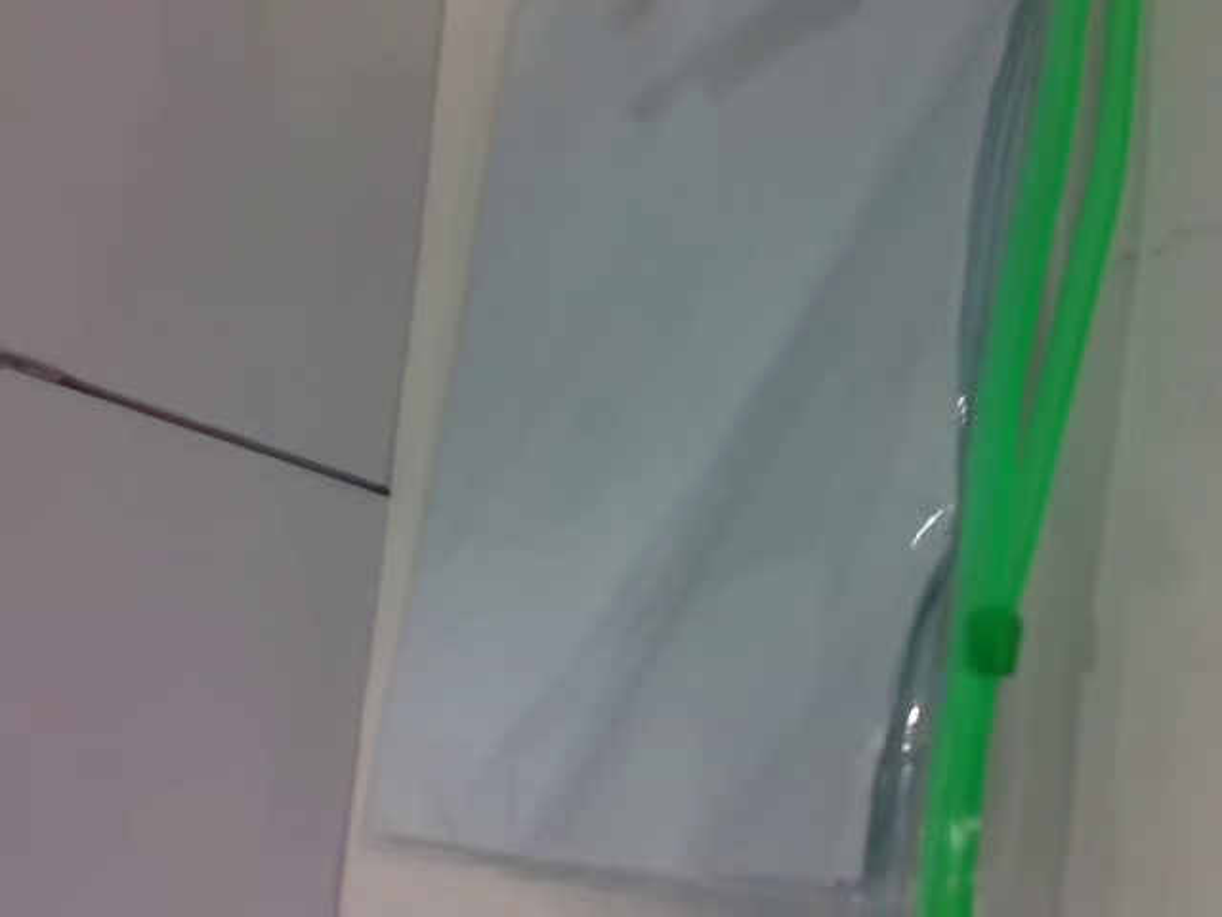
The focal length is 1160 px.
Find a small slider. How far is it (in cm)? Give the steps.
Pixel: (986, 642)
Edges: (991, 674), (996, 606)
Apparent size = √((996 - 991)² + (674 - 606)²) = 68 px
Physical size ≈ 1.5 cm
Distance = focal length · physical size / apparent size = 1160 · 1.5 / 68 = 25.6 cm
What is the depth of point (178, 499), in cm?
36.6
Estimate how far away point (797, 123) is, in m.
0.343
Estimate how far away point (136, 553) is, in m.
0.351
